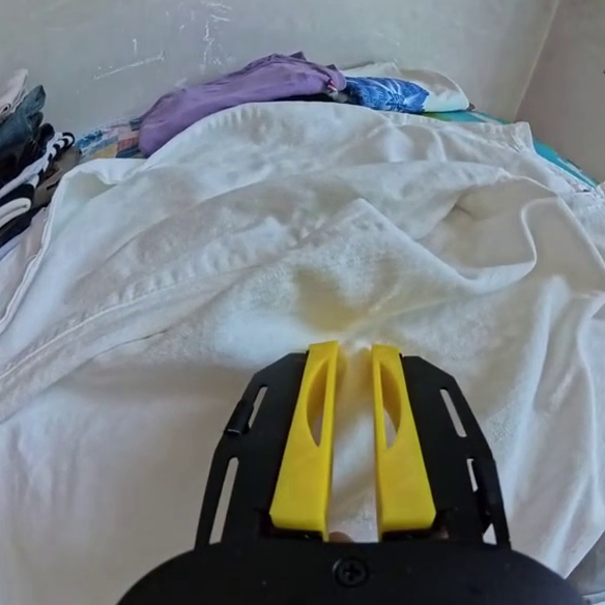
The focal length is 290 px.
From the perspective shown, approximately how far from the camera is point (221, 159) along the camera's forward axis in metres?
0.416

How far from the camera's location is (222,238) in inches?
10.11

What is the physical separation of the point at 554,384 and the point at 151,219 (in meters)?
0.448

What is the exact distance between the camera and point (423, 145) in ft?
1.340

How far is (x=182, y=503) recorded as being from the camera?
0.484 ft

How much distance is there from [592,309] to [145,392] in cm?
40.3

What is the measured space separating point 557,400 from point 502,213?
0.666 feet

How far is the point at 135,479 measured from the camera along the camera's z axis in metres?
0.160

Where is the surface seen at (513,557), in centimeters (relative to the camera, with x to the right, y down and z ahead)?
(4.0, 5.1, 3.3)

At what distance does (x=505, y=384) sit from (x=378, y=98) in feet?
2.314

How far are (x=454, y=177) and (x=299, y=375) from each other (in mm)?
282

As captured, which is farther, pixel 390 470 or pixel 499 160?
pixel 499 160

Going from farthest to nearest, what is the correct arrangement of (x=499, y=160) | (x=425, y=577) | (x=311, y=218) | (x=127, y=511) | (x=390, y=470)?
1. (x=499, y=160)
2. (x=311, y=218)
3. (x=127, y=511)
4. (x=390, y=470)
5. (x=425, y=577)

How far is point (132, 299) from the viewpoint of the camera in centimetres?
22.0

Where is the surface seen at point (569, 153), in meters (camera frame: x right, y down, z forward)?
(1.584, -1.030, 1.201)

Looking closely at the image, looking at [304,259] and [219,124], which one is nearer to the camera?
[304,259]

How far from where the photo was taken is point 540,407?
163mm

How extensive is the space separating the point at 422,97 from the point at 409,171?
2.049 feet

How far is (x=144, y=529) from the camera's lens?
0.456 feet

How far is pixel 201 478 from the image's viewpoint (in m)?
0.157

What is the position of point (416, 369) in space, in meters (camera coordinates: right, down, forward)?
(0.041, 0.024, 0.097)

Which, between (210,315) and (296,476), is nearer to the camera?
(296,476)

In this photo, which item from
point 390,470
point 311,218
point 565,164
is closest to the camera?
point 390,470
